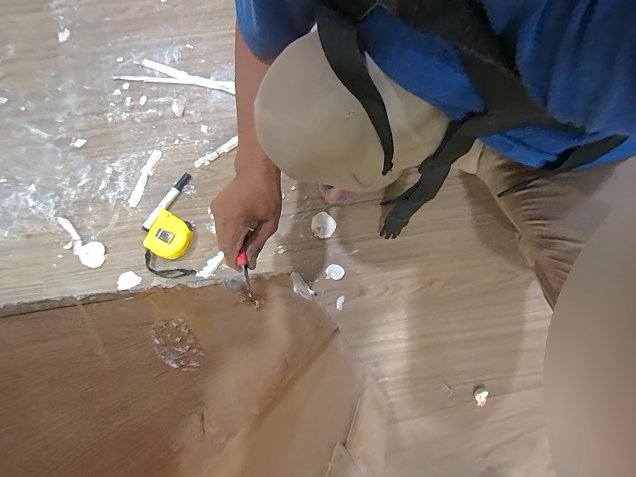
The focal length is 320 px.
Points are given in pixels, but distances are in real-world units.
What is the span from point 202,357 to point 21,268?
1.958 feet

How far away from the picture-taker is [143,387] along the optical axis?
0.189m

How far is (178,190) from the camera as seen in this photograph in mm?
639

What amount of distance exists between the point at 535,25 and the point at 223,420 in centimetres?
29.9

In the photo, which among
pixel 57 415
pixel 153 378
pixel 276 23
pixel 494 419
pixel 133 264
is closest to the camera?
pixel 57 415

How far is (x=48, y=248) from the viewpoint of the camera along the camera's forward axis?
2.018ft

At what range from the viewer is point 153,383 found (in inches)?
7.74

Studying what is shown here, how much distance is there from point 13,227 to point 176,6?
616mm

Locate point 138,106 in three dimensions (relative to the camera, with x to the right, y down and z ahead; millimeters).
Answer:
(-393, -290, 697)

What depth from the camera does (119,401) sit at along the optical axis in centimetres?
17.3

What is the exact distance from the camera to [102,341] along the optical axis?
18.9 centimetres

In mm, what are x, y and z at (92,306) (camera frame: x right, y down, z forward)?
(-142, 43, 200)

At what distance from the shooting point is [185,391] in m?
0.212

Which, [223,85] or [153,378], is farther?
[223,85]

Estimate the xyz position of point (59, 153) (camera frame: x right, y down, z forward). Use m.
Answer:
(-0.544, -0.179, 0.669)

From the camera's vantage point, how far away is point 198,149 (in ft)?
2.189

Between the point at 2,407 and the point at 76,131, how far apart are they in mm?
734

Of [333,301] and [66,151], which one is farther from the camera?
[66,151]

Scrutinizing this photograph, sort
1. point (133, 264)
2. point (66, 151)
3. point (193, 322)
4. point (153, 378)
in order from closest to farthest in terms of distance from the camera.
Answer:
point (153, 378), point (193, 322), point (133, 264), point (66, 151)

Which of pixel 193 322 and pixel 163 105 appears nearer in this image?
pixel 193 322

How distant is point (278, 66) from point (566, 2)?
0.219 m

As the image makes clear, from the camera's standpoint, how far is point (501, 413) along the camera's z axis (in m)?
0.527

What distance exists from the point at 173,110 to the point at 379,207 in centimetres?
48.7
